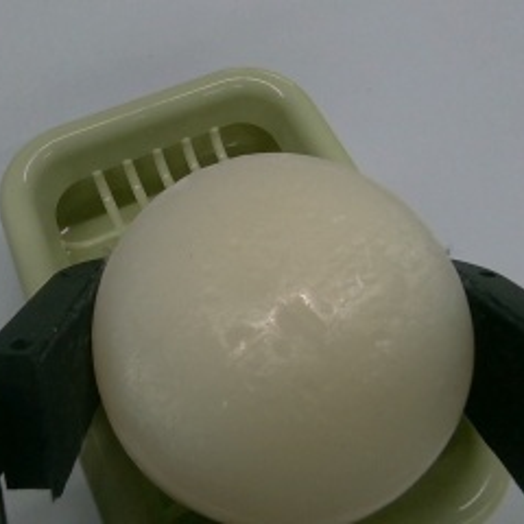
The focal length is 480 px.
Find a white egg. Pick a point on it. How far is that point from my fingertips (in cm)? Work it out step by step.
Where the fingertips would meet: pixel (261, 293), depth ≈ 11.4 cm
White egg: pixel (282, 332), depth ≈ 6.7 cm
Forward = object depth - fingertip depth = 6.7 - 11.4 = -4.7 cm
Right of the fingertips ≈ -0.1 cm
Down from the fingertips ≈ 0.3 cm
Total distance = sqrt(forward^2 + right^2 + down^2) = sqrt((-4.7)^2 + (-0.1)^2 + 0.3^2) = 4.7 cm
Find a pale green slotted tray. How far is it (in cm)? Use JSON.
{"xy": [86, 173], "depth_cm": 12.7}
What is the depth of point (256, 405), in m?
0.066
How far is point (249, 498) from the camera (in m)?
0.066
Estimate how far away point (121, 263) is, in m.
0.078
